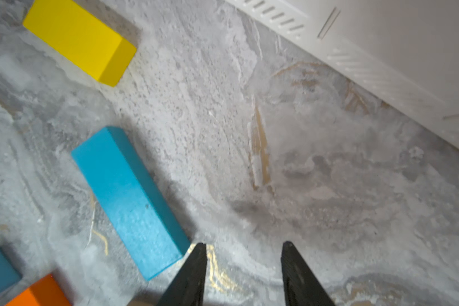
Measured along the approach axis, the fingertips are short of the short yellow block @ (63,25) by 2.8 inches.
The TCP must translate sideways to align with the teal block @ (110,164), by 3.3 inches to the left.
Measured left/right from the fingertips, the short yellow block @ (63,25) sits 4.5 inches to the left.
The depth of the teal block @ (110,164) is 4.6 inches.
